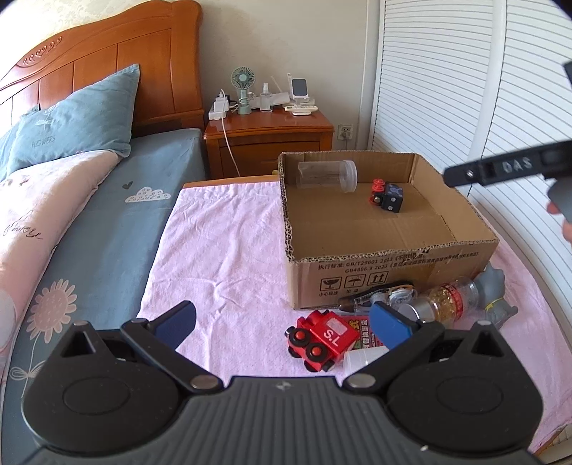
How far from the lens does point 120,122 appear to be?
0.767 m

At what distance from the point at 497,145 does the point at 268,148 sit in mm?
753

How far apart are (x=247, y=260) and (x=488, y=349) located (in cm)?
29.2

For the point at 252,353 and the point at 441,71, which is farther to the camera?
the point at 441,71

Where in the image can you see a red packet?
(364,332)

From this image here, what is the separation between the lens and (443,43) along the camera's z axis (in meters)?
0.567

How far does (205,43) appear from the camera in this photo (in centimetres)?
91.9

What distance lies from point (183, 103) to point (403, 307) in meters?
1.068

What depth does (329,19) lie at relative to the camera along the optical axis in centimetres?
91.0

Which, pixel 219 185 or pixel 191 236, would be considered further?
pixel 219 185

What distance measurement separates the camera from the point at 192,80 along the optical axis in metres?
0.879

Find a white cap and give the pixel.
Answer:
(361, 360)

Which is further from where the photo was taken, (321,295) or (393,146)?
(393,146)

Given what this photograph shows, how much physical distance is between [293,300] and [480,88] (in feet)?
2.471

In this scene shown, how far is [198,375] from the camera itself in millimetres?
62

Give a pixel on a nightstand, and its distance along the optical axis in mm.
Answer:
(268,142), 918 mm

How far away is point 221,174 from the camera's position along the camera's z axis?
0.977 metres

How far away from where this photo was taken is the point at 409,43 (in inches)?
29.52

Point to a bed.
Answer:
[89, 214]

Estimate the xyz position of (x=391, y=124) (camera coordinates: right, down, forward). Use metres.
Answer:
(0.501, -0.532, 1.076)

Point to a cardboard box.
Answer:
(393, 264)

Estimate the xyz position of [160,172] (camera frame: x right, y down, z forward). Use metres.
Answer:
(-0.357, -0.197, 0.704)

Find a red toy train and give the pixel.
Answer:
(321, 339)
